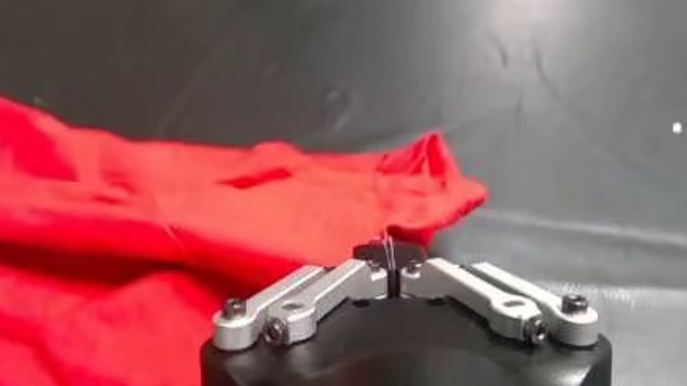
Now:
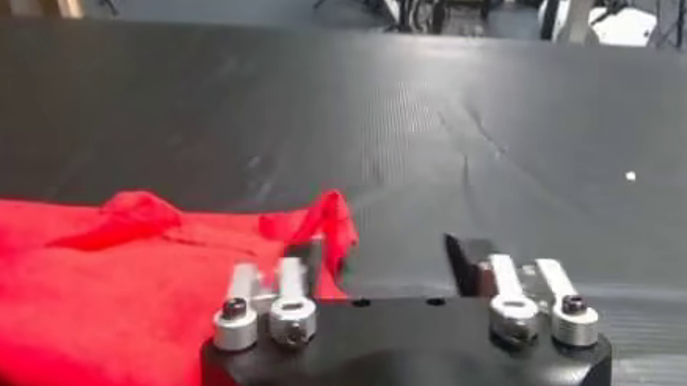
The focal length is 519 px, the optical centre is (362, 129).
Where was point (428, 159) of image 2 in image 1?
[486, 100]
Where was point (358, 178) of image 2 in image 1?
[421, 115]
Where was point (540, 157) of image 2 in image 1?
[592, 104]
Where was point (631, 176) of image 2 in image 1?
[678, 128]
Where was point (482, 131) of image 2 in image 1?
[541, 73]
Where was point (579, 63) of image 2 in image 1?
[657, 3]
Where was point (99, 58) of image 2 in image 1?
out of view
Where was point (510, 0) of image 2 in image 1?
out of view
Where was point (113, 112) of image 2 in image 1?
[216, 43]
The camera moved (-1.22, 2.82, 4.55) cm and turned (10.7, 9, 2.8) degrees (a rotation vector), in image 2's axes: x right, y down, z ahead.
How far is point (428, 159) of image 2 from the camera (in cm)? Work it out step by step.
Same point in image 1: (486, 100)
Lens distortion: small
Without the rotation = (486, 100) rotated by (-10.7, -9, -2.8) degrees = (403, 193)
Disparity in y = 193 - 159 = 34 px
Pixels from centre = 193 - 129 = 64 px
Depth = (focal length × move down - pixels from centre × move ahead) / disparity = (519 × 2.82 - 64 × 4.55) / 34 = (1463.58 - 291.2) / 34 = 1172.38 / 34 = 34.5 cm
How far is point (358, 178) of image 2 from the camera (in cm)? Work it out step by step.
Same point in image 1: (421, 115)
Lens distortion: small
Without the rotation = (421, 115) rotated by (-10.7, -9, -2.8) degrees = (341, 212)
Disparity in y = 212 - 178 = 34 px
Pixels from centre = 212 - 129 = 83 px
Depth = (focal length × move down - pixels from centre × move ahead) / disparity = (519 × 2.82 - 83 × 4.55) / 34 = (1463.58 - 377.65) / 34 = 1085.93 / 34 = 31.9 cm
